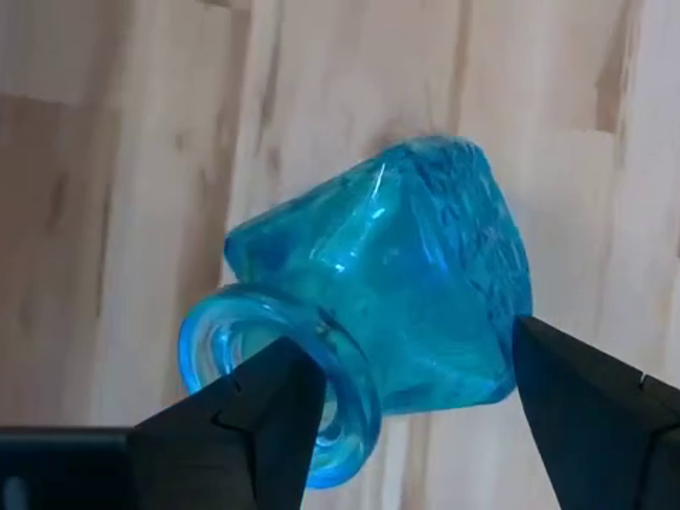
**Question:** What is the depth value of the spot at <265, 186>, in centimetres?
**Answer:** 19.5cm

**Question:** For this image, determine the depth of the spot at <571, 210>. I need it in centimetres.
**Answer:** 21.1cm

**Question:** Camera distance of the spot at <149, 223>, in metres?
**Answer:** 0.191m

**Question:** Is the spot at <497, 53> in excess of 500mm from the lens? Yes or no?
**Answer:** no

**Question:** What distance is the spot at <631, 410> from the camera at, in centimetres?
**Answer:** 6.0cm

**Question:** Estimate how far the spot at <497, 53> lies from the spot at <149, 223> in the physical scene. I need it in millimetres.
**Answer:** 169mm

